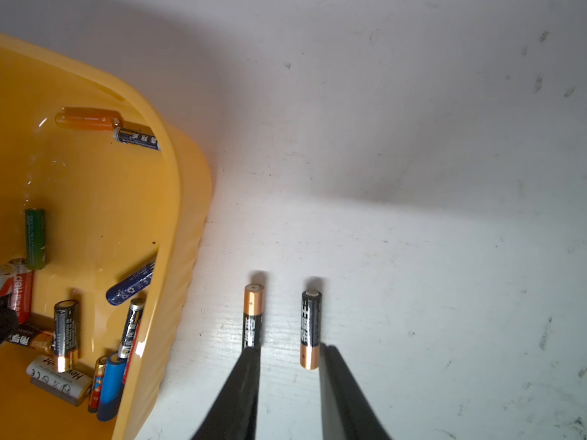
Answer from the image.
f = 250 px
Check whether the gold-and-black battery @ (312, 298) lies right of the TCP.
Yep.
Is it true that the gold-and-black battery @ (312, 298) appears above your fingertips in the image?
Yep.
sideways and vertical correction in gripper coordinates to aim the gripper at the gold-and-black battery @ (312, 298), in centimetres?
Shift 1.6 centimetres right and 2.8 centimetres down.
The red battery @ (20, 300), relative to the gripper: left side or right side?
Easy: left.
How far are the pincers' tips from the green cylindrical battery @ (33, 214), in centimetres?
Distance is 21.1 centimetres.
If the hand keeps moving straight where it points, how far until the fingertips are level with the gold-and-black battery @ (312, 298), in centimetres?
Roughly 6.1 centimetres ahead of the tips.
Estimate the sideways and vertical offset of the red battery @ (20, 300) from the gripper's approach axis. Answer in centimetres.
Shift 20.4 centimetres left and 4.9 centimetres down.
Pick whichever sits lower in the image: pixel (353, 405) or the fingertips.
In the image, pixel (353, 405) appears lower than the fingertips.
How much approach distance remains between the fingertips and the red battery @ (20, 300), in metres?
The red battery @ (20, 300): 0.079 metres.
